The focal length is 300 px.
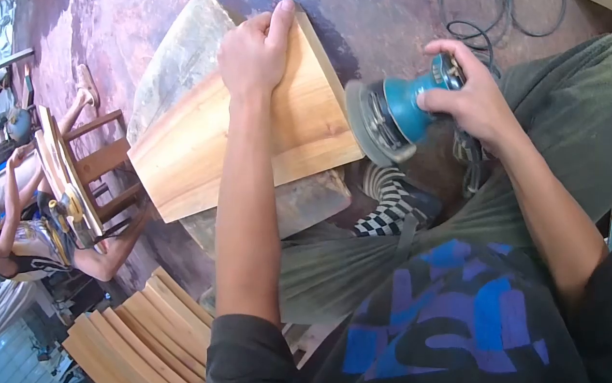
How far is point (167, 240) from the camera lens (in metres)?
1.662

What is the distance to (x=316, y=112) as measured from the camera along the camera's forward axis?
348 mm

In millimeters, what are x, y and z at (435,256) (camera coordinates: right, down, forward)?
(174, 89, 369)

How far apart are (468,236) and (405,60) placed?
42.8cm

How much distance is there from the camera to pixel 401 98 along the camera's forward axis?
32.2 centimetres

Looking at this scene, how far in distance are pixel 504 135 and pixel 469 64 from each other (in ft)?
0.295

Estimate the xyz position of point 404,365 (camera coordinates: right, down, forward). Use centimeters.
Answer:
(7.6, 14.1, 20.0)

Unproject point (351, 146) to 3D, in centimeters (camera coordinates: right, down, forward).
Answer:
(5.4, -5.4, 34.8)

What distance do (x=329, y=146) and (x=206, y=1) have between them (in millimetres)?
300

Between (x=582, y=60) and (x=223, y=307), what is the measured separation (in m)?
0.485

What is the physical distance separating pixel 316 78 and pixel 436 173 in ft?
1.747

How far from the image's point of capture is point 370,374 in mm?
207

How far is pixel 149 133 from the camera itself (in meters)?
0.537

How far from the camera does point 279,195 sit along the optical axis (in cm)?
49.0

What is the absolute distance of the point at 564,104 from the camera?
21.8 cm

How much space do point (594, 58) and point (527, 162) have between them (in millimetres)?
149

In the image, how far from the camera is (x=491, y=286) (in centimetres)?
23.0

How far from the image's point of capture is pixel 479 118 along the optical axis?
0.250 meters
